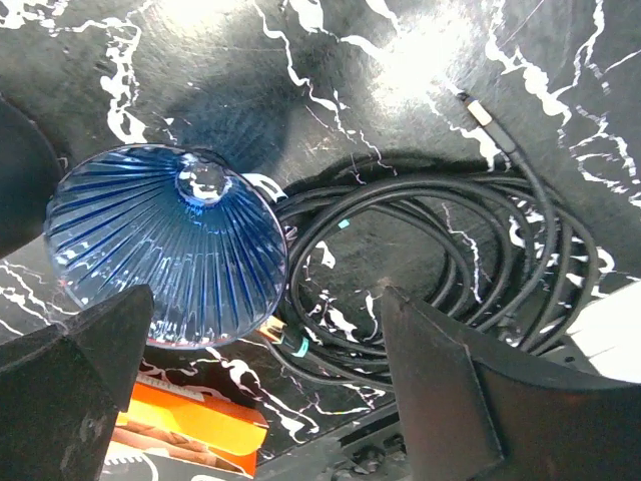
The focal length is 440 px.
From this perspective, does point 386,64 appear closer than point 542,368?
No

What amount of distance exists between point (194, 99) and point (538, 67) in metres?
0.162

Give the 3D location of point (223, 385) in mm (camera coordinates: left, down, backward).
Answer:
(74, 111, -325)

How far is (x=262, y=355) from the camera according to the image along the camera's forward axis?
307mm

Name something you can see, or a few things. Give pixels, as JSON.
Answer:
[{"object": "coiled black cable", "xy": [453, 251]}, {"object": "blue ribbed glass cone", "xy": [166, 246]}]

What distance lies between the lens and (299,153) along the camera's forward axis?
0.227 m

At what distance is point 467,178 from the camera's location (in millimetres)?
220

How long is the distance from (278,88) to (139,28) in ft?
0.225

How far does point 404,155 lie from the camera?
22.9 centimetres

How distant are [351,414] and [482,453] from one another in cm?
28.5

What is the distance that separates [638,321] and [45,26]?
1.246 feet

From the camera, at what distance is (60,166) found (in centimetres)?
22.7

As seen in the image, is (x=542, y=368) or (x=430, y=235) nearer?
(x=542, y=368)

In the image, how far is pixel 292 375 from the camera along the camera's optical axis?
1.049 ft

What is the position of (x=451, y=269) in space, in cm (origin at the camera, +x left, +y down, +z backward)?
(-7.6, 1.7, -26.0)

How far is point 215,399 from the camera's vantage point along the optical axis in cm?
30.0

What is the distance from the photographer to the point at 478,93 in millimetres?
213
